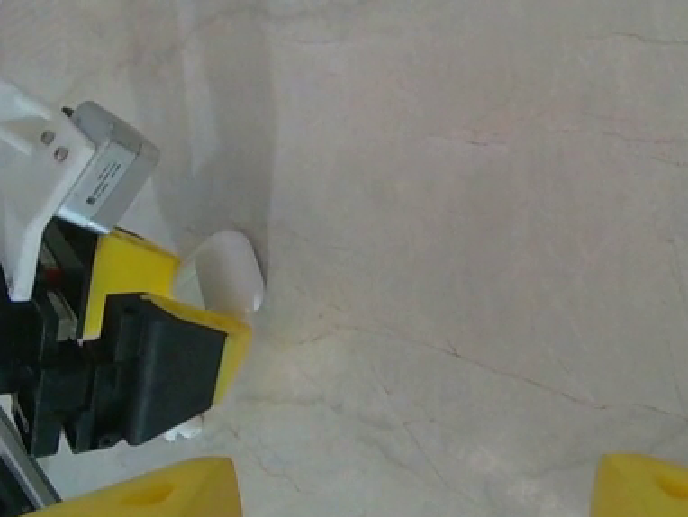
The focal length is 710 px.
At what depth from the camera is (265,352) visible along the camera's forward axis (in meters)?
0.349

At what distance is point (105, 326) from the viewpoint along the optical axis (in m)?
0.293

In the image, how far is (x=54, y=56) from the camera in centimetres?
52.1

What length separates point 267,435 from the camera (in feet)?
1.146

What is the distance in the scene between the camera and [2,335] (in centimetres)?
27.7

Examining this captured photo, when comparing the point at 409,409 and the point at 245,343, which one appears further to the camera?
the point at 245,343

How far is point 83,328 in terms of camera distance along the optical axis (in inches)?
11.27

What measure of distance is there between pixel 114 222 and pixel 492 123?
152mm

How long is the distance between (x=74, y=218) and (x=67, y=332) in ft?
0.140

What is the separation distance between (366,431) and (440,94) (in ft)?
0.468

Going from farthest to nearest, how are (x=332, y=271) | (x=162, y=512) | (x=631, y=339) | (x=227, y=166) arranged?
(x=227, y=166) → (x=332, y=271) → (x=631, y=339) → (x=162, y=512)

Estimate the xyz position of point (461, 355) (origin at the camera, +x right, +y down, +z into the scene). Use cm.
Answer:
(4.5, 3.7, 26.6)

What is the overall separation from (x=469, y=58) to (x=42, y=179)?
6.51 inches

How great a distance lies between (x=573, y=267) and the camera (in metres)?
0.233

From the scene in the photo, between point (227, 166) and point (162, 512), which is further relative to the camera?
point (227, 166)

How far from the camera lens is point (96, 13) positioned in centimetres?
47.9

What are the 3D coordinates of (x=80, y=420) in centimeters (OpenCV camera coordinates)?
(-10.2, 6.3, 28.6)

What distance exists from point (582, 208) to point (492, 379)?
0.071 metres

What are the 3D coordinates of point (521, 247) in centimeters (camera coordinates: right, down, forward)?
(6.3, -0.4, 24.8)

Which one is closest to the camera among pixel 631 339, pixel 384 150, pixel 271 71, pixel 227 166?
pixel 631 339

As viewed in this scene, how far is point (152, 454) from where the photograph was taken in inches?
16.71

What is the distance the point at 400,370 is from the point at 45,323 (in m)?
0.137
